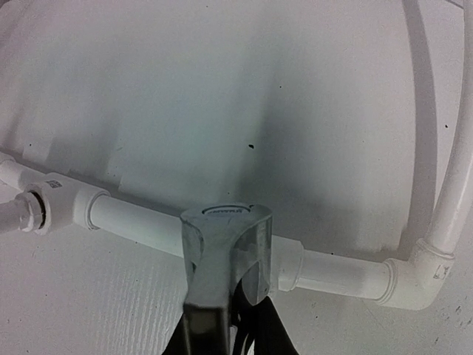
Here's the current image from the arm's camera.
I want to know how far the elbow at <417, 274> is from the camera.
A) 6.4 cm B) 12.5 cm
B)
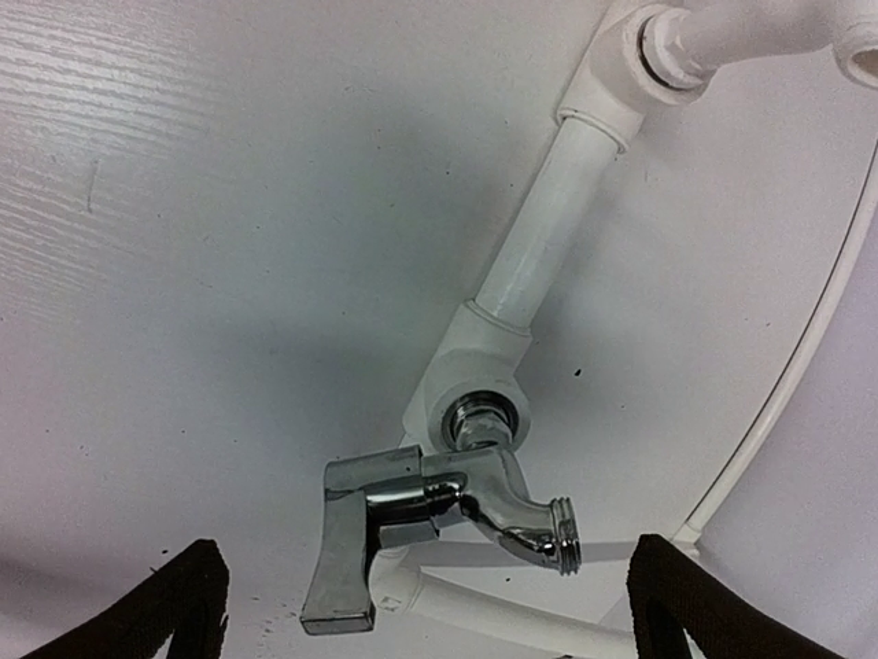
I want to know how far the silver faucet at <419, 497> is from the camera.
A) 90.3 cm B) 46.5 cm C) 23.9 cm D) 12.3 cm
D)
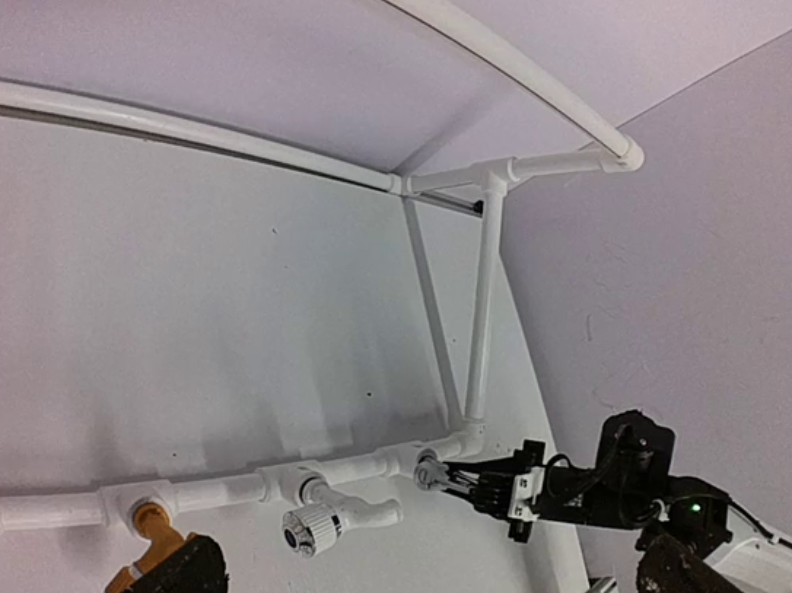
I want to know how far the silver faucet at <432, 474> is from the camera.
A) 29.7 cm B) 50.1 cm C) 142.4 cm D) 84.5 cm
B)
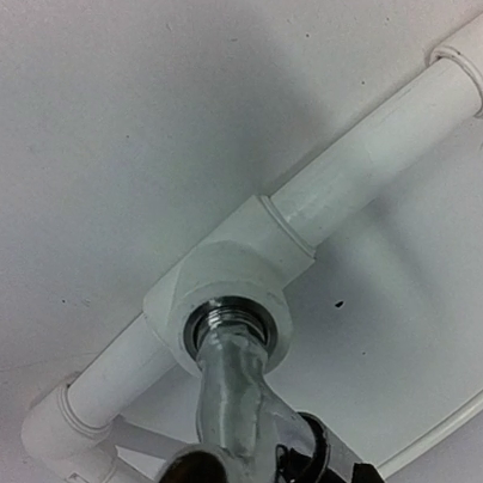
I want to know how far the tee fitting at <224, 285> is from the camera.
A) 7.1 cm B) 11.6 cm C) 18.8 cm
B)
